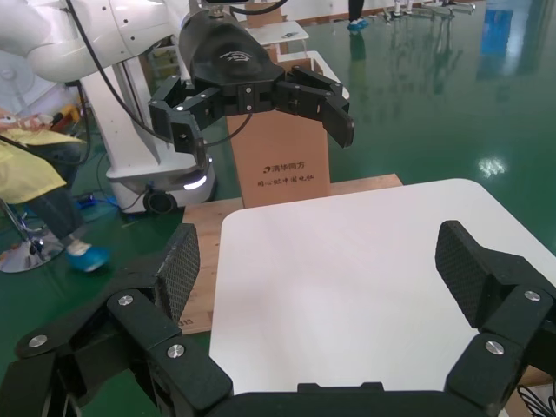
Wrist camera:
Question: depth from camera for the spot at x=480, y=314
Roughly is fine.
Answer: 11 cm

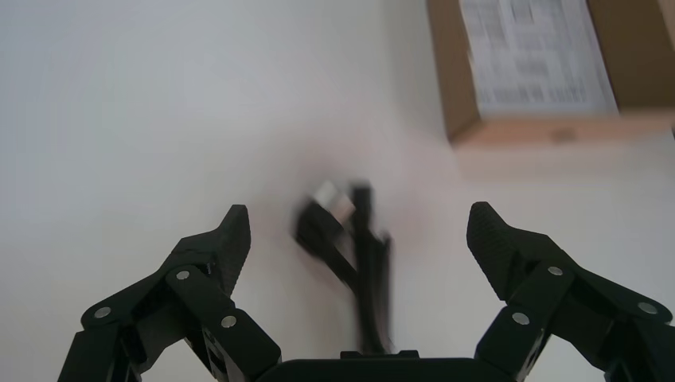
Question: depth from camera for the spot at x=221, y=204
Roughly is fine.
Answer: 26 cm

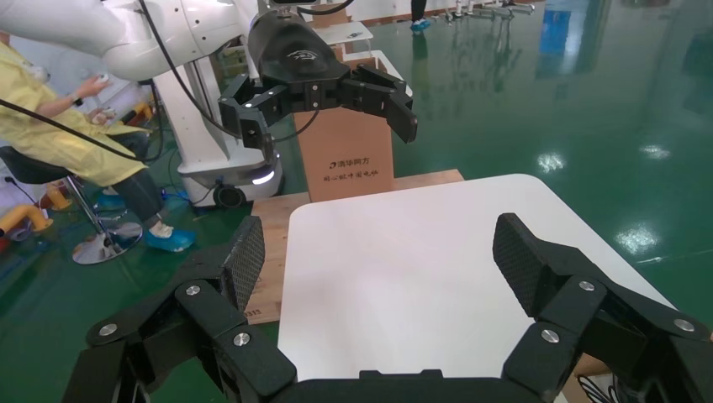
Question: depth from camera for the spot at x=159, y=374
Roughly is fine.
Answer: 10 cm

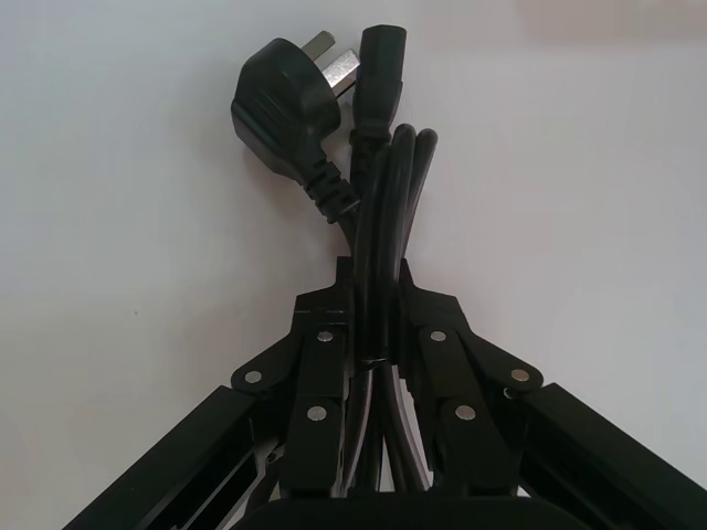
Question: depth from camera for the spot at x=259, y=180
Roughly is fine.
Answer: 18 cm

